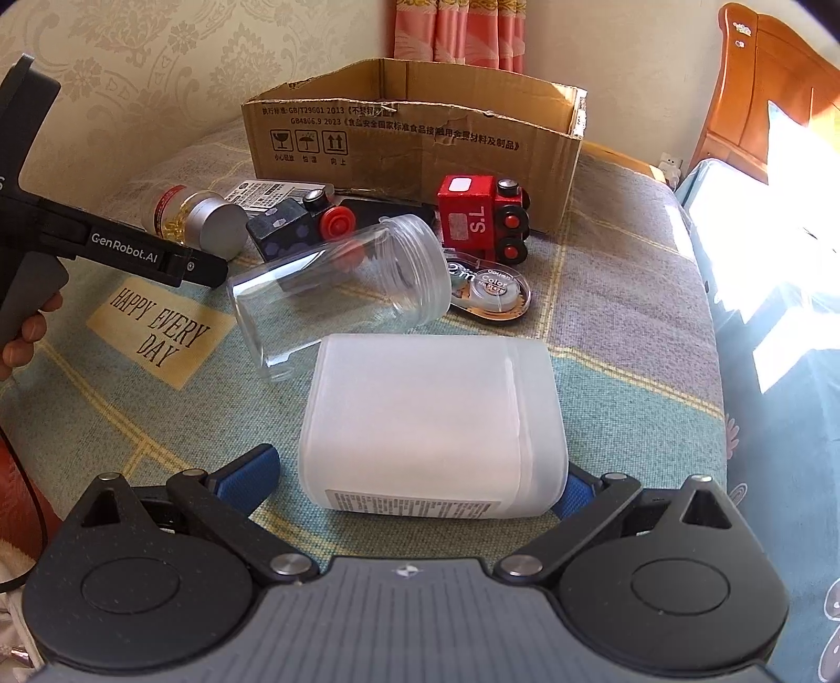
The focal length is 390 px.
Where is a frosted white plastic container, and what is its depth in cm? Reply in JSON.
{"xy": [418, 425], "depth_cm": 10.9}
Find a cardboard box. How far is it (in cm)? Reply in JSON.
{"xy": [383, 126], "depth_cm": 22.5}
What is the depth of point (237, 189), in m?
0.275
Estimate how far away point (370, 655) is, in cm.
3.8
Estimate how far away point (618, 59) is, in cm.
87.8
